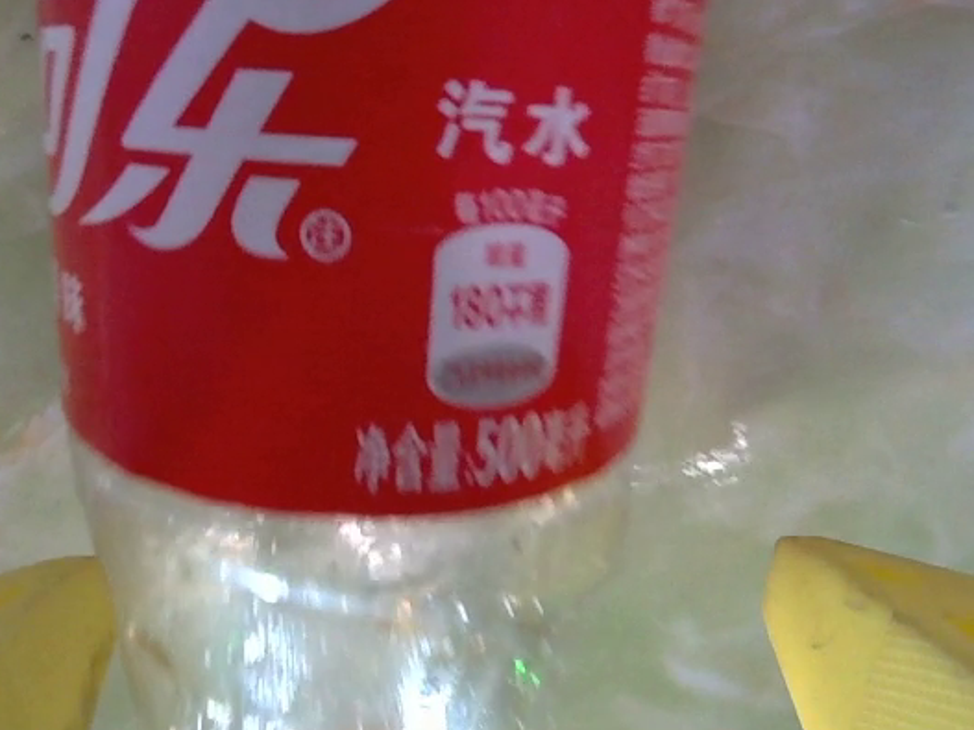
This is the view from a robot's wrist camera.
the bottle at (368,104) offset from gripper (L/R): left 0.2 inches
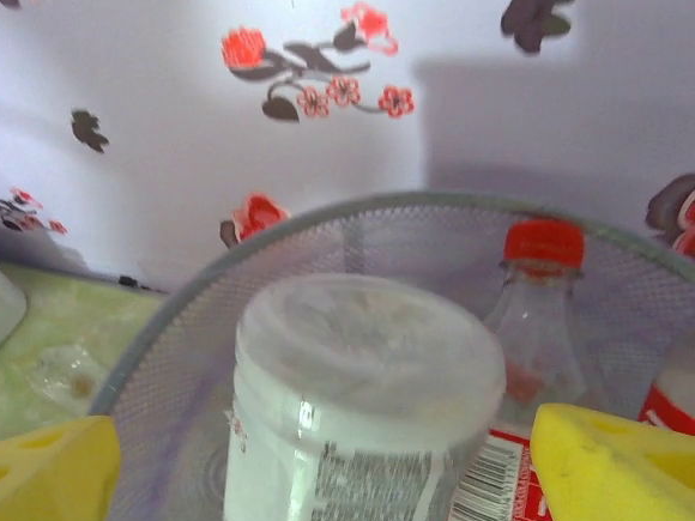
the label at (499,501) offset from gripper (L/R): right 2.3 inches
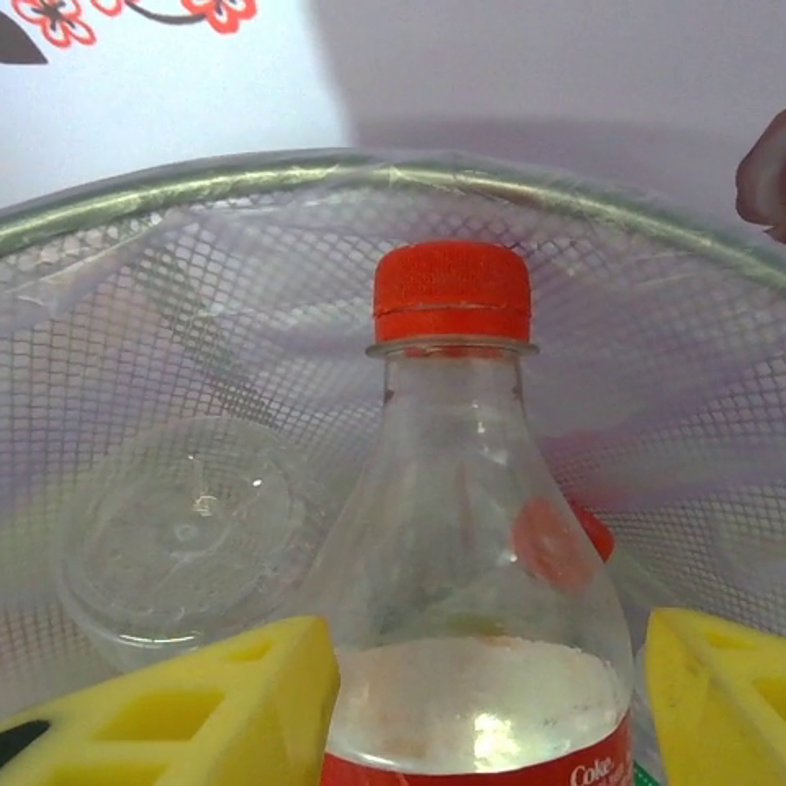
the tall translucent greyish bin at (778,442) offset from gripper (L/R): right 2.2 inches
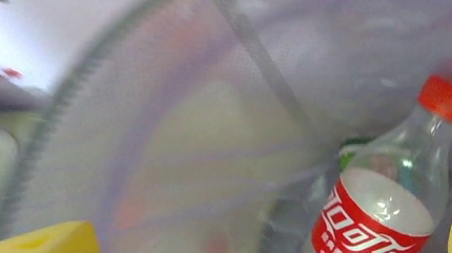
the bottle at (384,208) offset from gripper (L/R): right 2.6 inches
